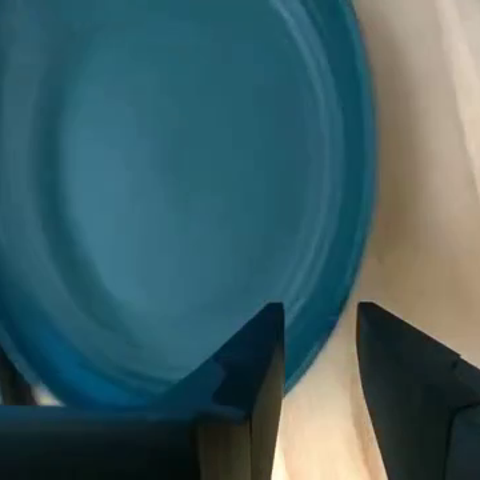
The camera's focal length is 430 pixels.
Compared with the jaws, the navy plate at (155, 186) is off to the left.
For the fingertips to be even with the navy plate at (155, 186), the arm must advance 0.06 m.
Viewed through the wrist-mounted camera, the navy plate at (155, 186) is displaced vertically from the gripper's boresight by 0.02 m up.
